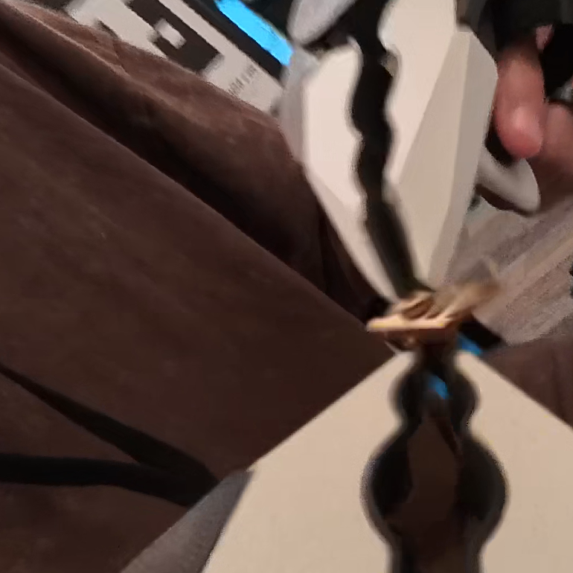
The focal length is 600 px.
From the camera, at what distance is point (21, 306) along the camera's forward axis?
11.27 inches

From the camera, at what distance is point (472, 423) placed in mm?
98

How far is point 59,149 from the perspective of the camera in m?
0.34

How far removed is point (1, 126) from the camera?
1.091 feet

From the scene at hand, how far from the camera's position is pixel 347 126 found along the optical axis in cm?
18.5
